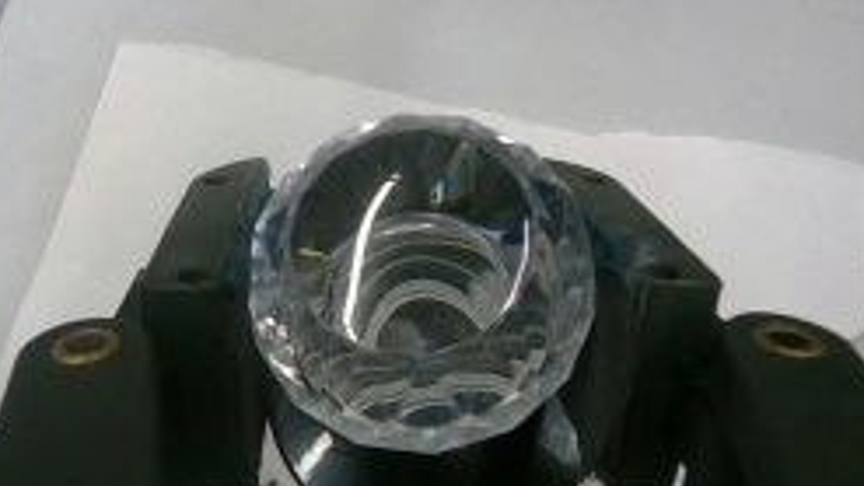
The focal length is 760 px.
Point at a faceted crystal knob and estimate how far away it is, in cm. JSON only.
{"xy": [418, 243], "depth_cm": 9.8}
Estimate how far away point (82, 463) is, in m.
0.06
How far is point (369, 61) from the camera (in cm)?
15.2
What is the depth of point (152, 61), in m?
0.15
